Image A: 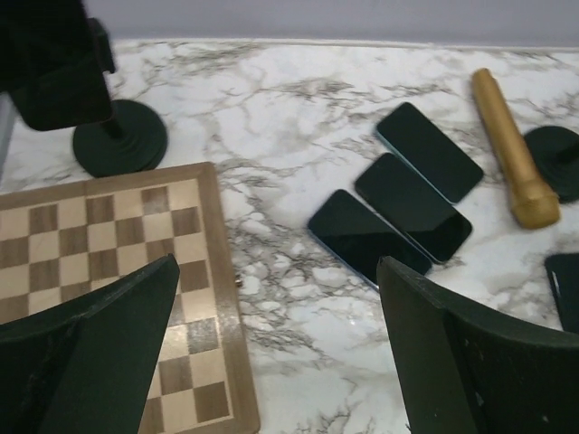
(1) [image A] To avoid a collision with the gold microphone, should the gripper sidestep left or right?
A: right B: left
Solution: B
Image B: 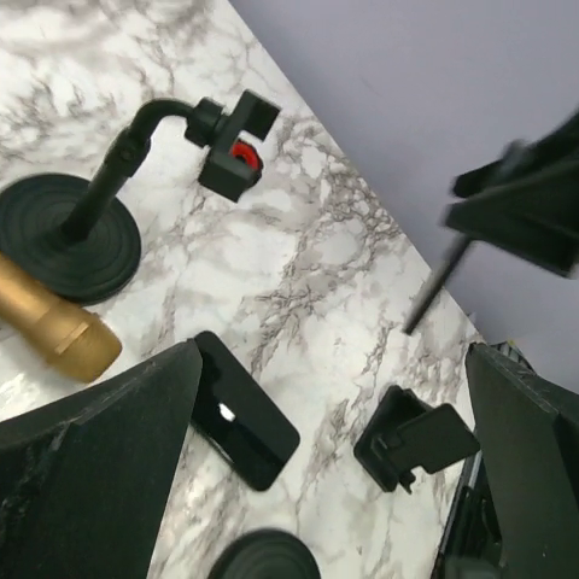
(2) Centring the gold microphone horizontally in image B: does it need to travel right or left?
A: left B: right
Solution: B
